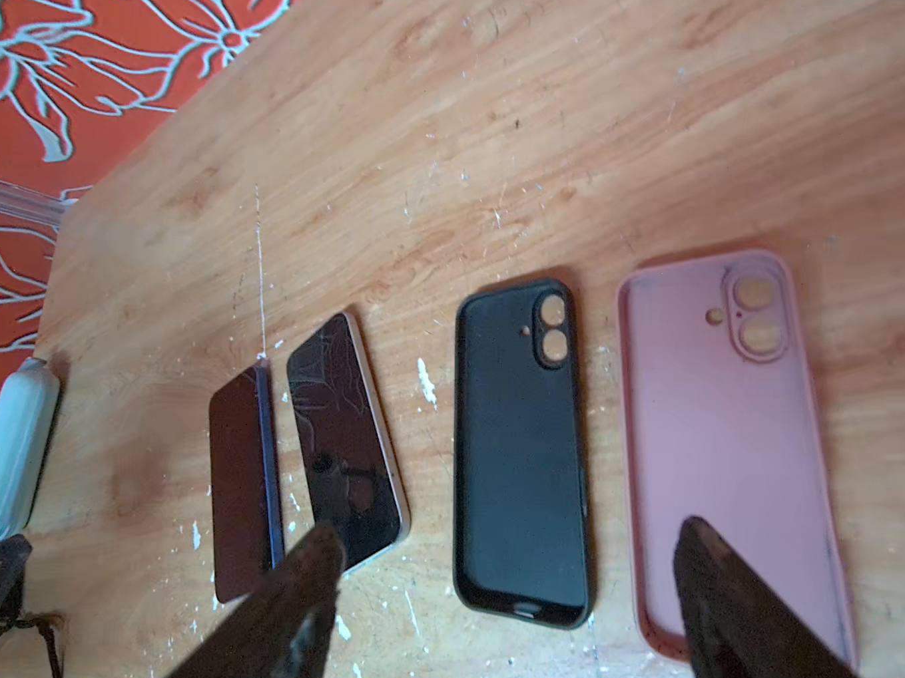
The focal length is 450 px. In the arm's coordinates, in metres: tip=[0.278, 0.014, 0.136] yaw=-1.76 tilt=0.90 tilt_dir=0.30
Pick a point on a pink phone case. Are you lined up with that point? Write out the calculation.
Pink phone case: pixel (717, 405)
Where the gripper would land if lowered vertically: (655, 490)
Error right in the image ≈ 0.029 m
Error up in the image ≈ 0.034 m
Image right, in the arm's axes = (cos(yaw), sin(yaw)) = (cos(-1.76), sin(-1.76)) = (-0.188, -0.982)
Image up, in the arm's axes = (-sin(yaw), cos(yaw)) = (0.982, -0.188)
Move = error right × image right + error up × image up = 0.029 × (-0.188, -0.982) + 0.034 × (0.982, -0.188) = (0.028, -0.035) m
New position = tip + move = (0.278, 0.014) + (0.028, -0.035) = (0.306, -0.021) m
Distance to move = √(0.028² + (-0.035)²) = 0.045 m
Lined up (within 0.02 m)? 0.045 ≥ 0.02, so no
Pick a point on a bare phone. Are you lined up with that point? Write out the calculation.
Bare phone: pixel (246, 535)
Where the gripper would land if lowered vertically: (655, 490)
Error right in the image ≈ -0.292 m
Error up in the image ≈ -0.046 m
Image right, in the arm's axes = (cos(yaw), sin(yaw)) = (cos(-1.76), sin(-1.76)) = (-0.188, -0.982)
Image up, in the arm's axes = (-sin(yaw), cos(yaw)) = (0.982, -0.188)
Move = error right × image right + error up × image up = -0.292 × (-0.188, -0.982) + (-0.046) × (0.982, -0.188) = (0.010, 0.295) m
New position = tip + move = (0.278, 0.014) + (0.010, 0.295) = (0.288, 0.309) m
Distance to move = √(0.010² + 0.295²) = 0.295 m
Lined up (within 0.02 m)? 0.295 ≥ 0.02, so no
